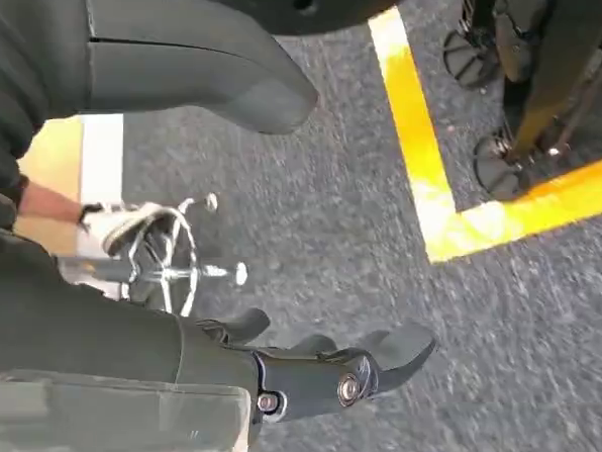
For pixel 89,155 versus pixel 457,159, the deeper object is pixel 89,155.
The camera sees pixel 114,217 at a depth of 114.4 cm.
Pixel 131,125 appears at a camera distance of 143.5 cm.
Seen from the camera, pixel 69,133 lies at a depth of 159.6 cm.
